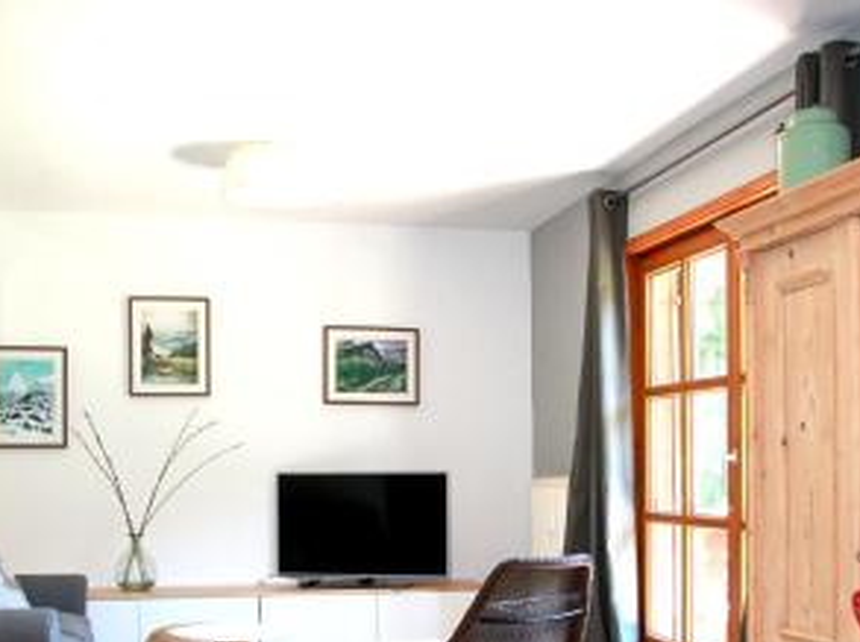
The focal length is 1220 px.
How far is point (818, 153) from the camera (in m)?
3.43
